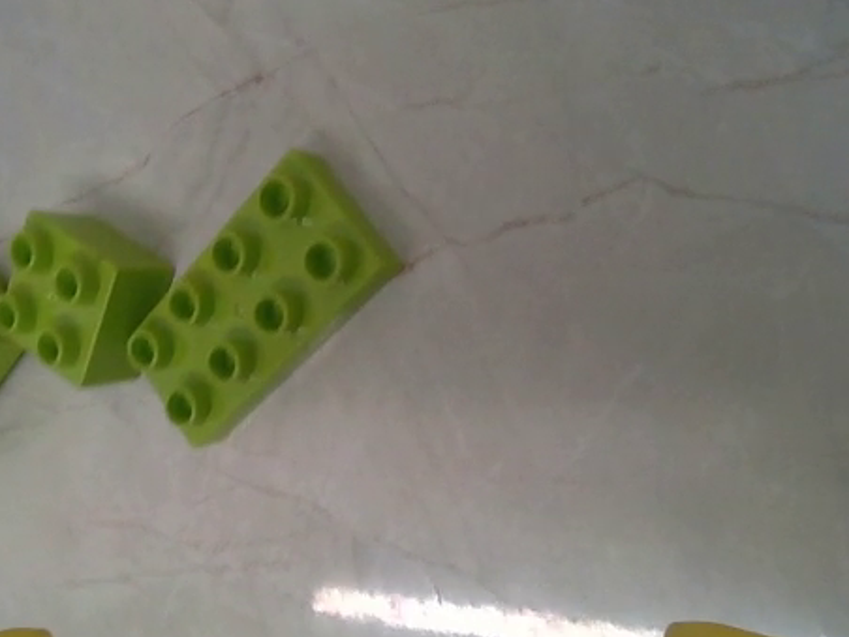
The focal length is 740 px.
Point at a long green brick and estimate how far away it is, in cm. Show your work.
Pixel: (263, 295)
Edge pixels: (206, 248), (307, 354)
Span in the image = √((307 - 206)² + (354 - 248)²) = 146 px
Physical span ≈ 3.1 cm
Depth = focal length · physical span / span in the image = 740 · 3.1 / 146 = 15.7 cm
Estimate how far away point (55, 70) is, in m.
0.188
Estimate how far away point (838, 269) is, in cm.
11.3
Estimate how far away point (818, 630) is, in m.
0.120
